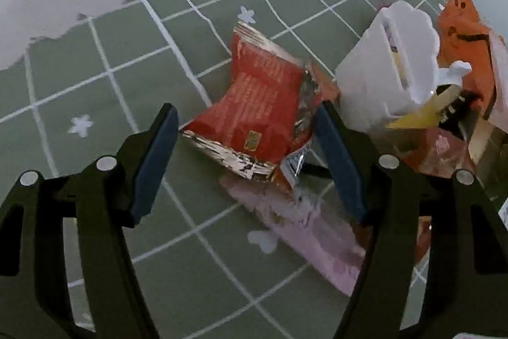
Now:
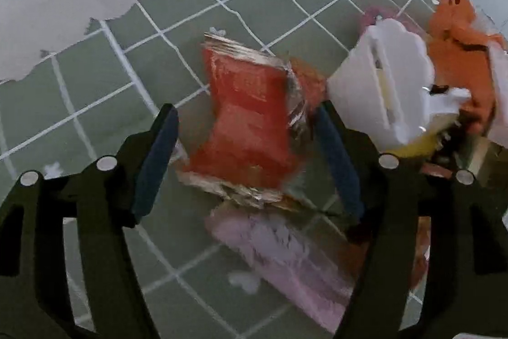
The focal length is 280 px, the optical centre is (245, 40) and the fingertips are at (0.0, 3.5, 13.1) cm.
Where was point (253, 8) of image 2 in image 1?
out of view
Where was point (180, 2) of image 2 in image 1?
out of view
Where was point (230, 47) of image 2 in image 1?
[255, 36]
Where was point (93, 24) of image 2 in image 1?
out of view
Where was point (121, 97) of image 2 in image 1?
[157, 58]
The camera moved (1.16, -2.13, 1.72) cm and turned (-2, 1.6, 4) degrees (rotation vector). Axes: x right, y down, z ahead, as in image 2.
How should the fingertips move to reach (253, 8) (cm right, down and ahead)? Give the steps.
Match in image 1: out of view, so can't triangulate
Depth ~ 19.7 cm
Right of the camera = (x - centre x) * depth / focal length = (253 - 245) * 19.7 / 280 = 0.6 cm
Down from the camera = (y - centre y) * depth / focal length = (8 - 40) * 19.7 / 280 = -2.3 cm
From the fingertips = (right, down, depth) - fingertips = (0.6, -2.3, 19.7) - (0.0, 3.5, 13.1) = (0.6, -5.8, 6.6) cm
Is that point where the fingertips would close? no
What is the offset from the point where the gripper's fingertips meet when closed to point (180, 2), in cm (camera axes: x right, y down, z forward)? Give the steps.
Match in image 1: out of view, so can't triangulate
Depth ~ 18.8 cm
Right of the camera ~ -4.5 cm
Down from the camera ~ -2.7 cm
From the fingertips = (right, down, depth) - fingertips = (-4.5, -2.7, 18.8) - (0.0, 3.5, 13.1) = (-4.5, -6.2, 5.7) cm
Is that point where the fingertips would close? no
